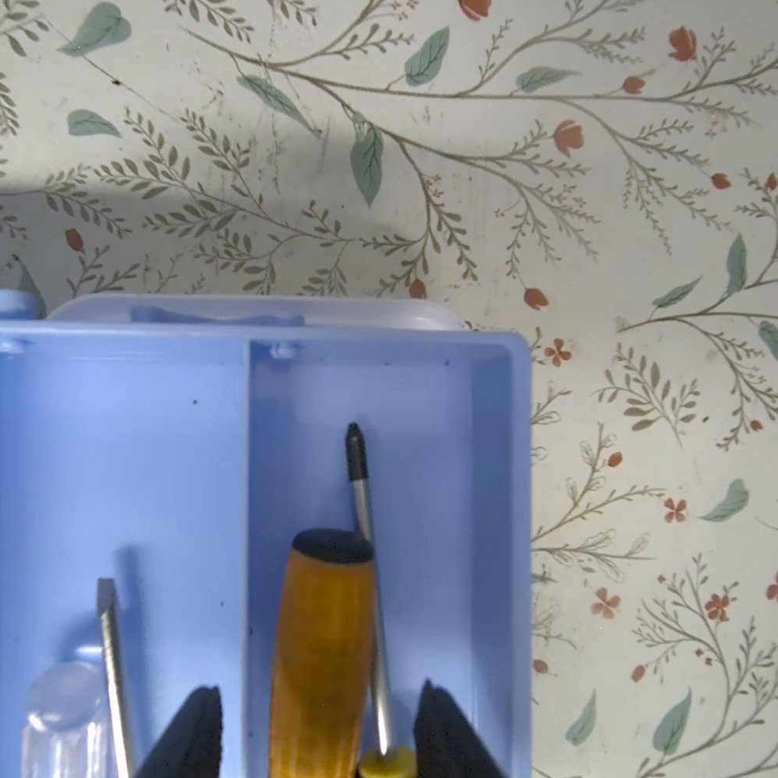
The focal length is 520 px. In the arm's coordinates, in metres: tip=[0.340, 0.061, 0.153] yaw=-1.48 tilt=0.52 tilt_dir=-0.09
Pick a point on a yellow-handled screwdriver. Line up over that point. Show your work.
Yellow-handled screwdriver: at (319, 674)
Where the gripper would land: (310, 683)
Gap right in the picture ≈ 0.002 m
Gap up in the picture ≈ 0.002 m
Picture right, in the arm's axes = (cos(yaw), sin(yaw)) = (cos(-1.48), sin(-1.48)) = (0.091, -0.996)
Picture up, in the arm's axes = (-sin(yaw), cos(yaw)) = (0.996, 0.091)
Move = gap right · picture right + gap up · picture up = 0.002 · (0.091, -0.996) + 0.002 · (0.996, 0.091) = (0.002, -0.002) m
New position = tip + move = (0.340, 0.061) + (0.002, -0.002) = (0.342, 0.059) m
Distance to move = √(0.002² + (-0.002)²) = 0.003 m
Already lined up (within 0.02 m)? 0.003 < 0.02, so yes
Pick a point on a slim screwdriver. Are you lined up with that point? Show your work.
Slim screwdriver: at (383, 692)
Where the gripper would land: (310, 683)
Gap right in the picture ≈ 0.020 m
Gap up in the picture ≈ -0.011 m
Picture right, in the arm's axes = (cos(yaw), sin(yaw)) = (cos(-1.48), sin(-1.48)) = (0.091, -0.996)
Picture up, in the arm's axes = (-sin(yaw), cos(yaw)) = (0.996, 0.091)
Move = gap right · picture right + gap up · picture up = 0.020 · (0.091, -0.996) + (-0.011) · (0.996, 0.091) = (-0.009, -0.021) m
New position = tip + move = (0.340, 0.061) + (-0.009, -0.021) = (0.331, 0.040) m
Distance to move = √((-0.009)² + (-0.021)²) = 0.023 m
Lined up (within 0.02 m)? 0.023 ≥ 0.02, so no
